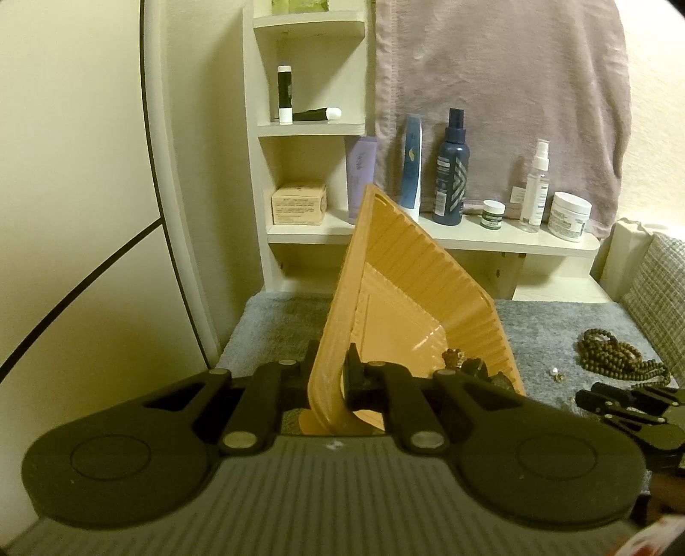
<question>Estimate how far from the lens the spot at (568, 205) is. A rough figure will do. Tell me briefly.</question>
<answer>About 0.35 m.</answer>
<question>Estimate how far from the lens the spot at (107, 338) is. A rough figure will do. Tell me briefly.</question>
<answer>About 0.32 m.</answer>
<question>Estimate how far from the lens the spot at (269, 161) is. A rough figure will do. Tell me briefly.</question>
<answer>About 0.38 m.</answer>
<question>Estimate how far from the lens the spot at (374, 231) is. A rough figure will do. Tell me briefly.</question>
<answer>About 0.31 m.</answer>
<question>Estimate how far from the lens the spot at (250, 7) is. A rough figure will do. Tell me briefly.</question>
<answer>About 0.24 m.</answer>
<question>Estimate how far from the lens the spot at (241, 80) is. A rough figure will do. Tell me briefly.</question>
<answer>About 0.38 m.</answer>
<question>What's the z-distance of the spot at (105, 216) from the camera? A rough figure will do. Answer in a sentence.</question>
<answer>The depth is 0.31 m.</answer>
